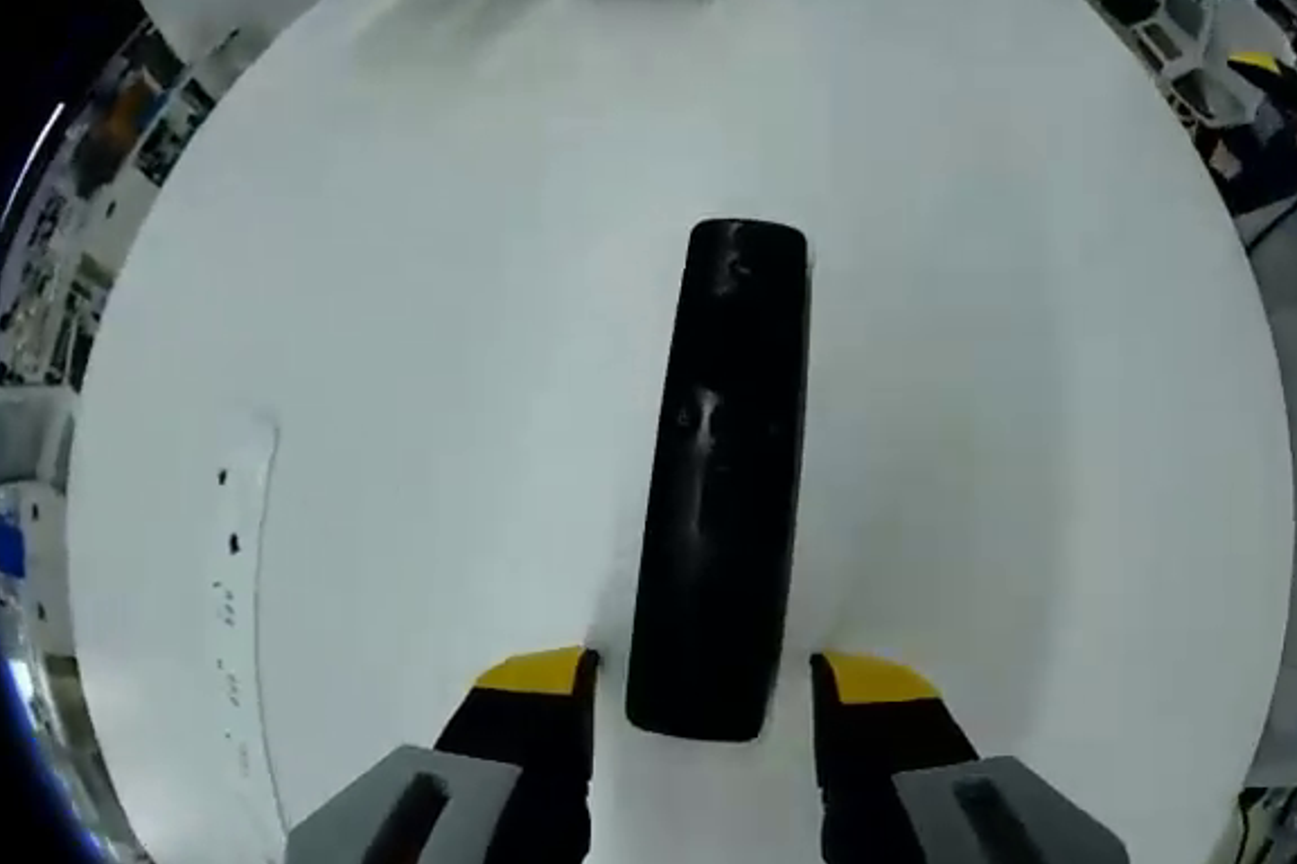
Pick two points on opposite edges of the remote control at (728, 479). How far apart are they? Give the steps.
Actual size ≈ 3.8 cm
Edges: (653, 471), (796, 488)
Size in the image = √((796 - 653)² + (488 - 471)²) = 144 px
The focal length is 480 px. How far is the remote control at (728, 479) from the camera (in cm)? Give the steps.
Distance from the camera = focal length × actual size / size in the image = 480 × 3.8 / 144 = 12.7 cm
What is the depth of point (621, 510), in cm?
14.3
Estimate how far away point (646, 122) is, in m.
0.183
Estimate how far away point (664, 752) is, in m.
0.124
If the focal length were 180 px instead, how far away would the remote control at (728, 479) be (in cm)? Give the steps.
Distance from the camera = focal length × actual size / size in the image = 180 × 3.8 / 144 = 4.8 cm
